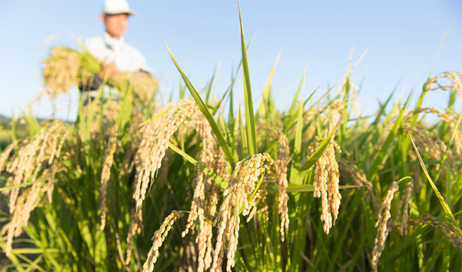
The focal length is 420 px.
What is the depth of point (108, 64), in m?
2.44
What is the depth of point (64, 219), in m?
1.41
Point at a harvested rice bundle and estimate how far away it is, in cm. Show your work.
Pixel: (84, 71)
Edges: (45, 66), (157, 88)
Apparent size = √((157 − 45)² + (88 − 66)²) = 114 px
Real size ≈ 66.7 cm
Depth = focal length × real size ÷ apparent size = 420 × 66.7 ÷ 114 = 245.7 cm
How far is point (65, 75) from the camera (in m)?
2.45
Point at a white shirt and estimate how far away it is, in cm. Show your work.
Pixel: (116, 55)
Edges: (90, 37), (149, 72)
Apparent size = √((149 − 90)² + (72 − 37)²) = 69 px
Real size ≈ 44.0 cm
Depth = focal length × real size ÷ apparent size = 420 × 44.0 ÷ 69 = 267.8 cm
